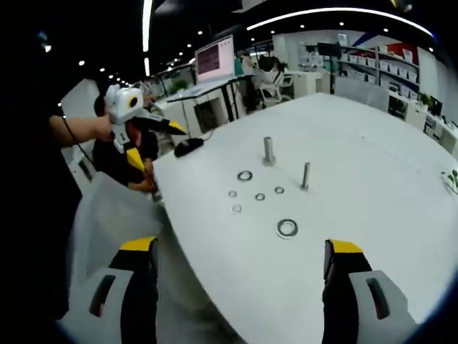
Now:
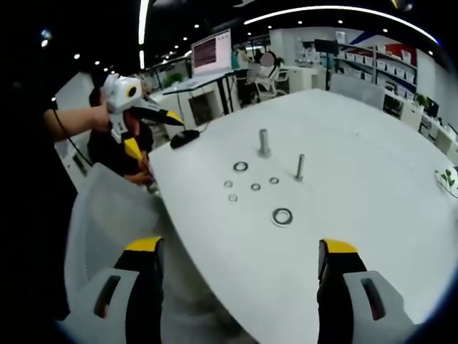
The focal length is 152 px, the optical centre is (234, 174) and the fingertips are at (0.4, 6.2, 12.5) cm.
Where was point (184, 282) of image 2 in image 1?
[184, 290]
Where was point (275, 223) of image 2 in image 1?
[279, 235]
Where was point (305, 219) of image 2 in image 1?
[310, 228]
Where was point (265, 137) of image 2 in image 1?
[269, 145]
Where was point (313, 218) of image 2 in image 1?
[319, 228]
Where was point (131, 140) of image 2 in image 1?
[133, 150]
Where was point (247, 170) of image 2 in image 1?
[252, 179]
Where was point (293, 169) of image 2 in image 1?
[298, 178]
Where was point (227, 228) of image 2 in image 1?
[231, 240]
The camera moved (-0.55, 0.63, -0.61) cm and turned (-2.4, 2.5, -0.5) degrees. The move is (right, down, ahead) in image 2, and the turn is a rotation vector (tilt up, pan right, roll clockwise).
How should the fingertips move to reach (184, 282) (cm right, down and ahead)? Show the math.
Same point in image 1: (184, 290)
Lens distortion: too large to triangulate
Estimated depth ≈ 18.2 cm
Right of the camera ≈ -7.8 cm
Down from the camera ≈ 16.6 cm
From the fingertips = (right, down, depth) - fingertips = (-7.8, 16.6, 18.2) - (0.4, 6.2, 12.5) = (-8.2, 10.4, 5.7) cm
Is that point where the fingertips would close? no
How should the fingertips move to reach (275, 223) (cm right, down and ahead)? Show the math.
Same point in image 1: (279, 235)
Lens distortion: small
Corrected for the turn = (279, 235) rotated by (2.4, -2.5, 0.5) degrees = (271, 227)
Shift in x = 271 - 275 = -4 px, too small to triangulate
Estimated depth ≈ 23.4 cm
Right of the camera ≈ 6.6 cm
Down from the camera ≈ 8.0 cm
From the fingertips = (right, down, depth) - fingertips = (6.6, 8.0, 23.4) - (0.4, 6.2, 12.5) = (6.2, 1.8, 10.9) cm
Is that point where the fingertips would close? no
